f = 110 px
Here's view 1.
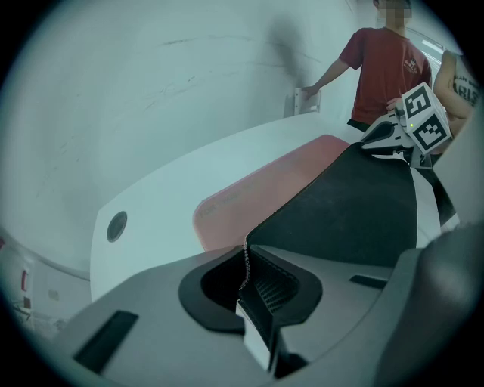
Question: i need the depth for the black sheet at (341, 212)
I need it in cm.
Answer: 13.1 cm

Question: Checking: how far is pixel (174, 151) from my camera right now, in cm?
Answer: 34.3 cm

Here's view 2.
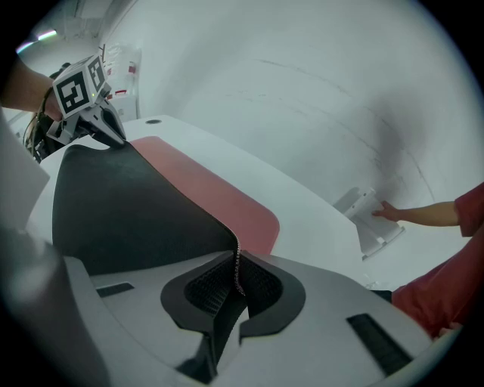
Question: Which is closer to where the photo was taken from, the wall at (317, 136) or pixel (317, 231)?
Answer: pixel (317, 231)

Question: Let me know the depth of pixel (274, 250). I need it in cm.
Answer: 13.9 cm

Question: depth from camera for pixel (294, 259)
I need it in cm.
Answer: 13.9 cm

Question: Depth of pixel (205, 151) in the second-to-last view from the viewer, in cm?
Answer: 26.3 cm

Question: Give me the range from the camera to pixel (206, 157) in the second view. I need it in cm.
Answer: 25.2 cm

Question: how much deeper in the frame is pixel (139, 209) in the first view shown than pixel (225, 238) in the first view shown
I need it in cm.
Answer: 4.4 cm

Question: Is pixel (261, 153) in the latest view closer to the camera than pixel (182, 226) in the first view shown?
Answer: no

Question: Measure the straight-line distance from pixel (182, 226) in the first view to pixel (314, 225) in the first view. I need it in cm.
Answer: 17.9 cm

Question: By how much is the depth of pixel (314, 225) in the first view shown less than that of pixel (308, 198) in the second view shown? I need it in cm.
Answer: 12.3 cm

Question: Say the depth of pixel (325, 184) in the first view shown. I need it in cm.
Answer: 15.2 cm

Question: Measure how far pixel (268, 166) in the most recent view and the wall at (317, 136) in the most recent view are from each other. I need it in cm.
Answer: 23.1 cm

